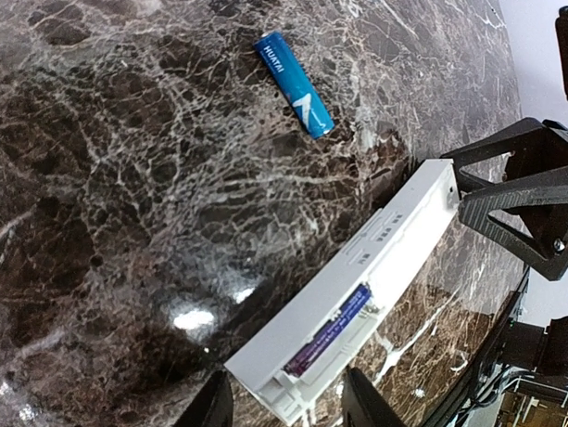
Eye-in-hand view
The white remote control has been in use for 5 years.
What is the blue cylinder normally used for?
It supplies electrical power to small devices.
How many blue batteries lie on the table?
One
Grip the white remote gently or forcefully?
Gently
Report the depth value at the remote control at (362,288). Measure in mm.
117 mm
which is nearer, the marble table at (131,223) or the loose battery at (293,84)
the marble table
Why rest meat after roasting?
Resting helps the meat keep its juices when it is cut.
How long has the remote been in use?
5 years
